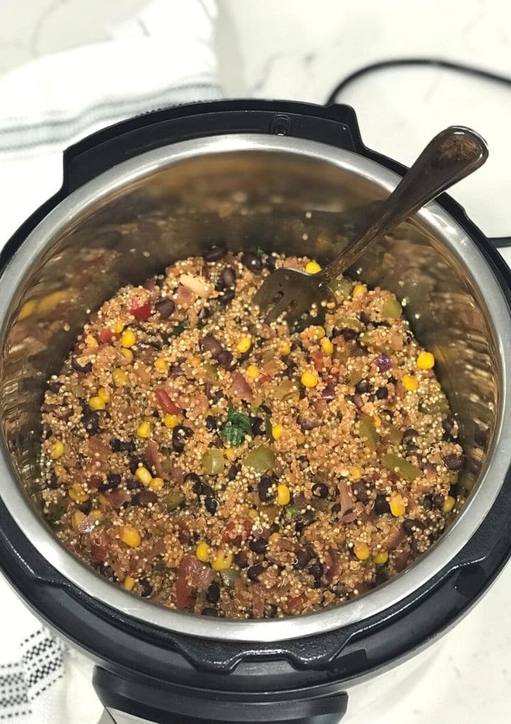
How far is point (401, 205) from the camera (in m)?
0.436
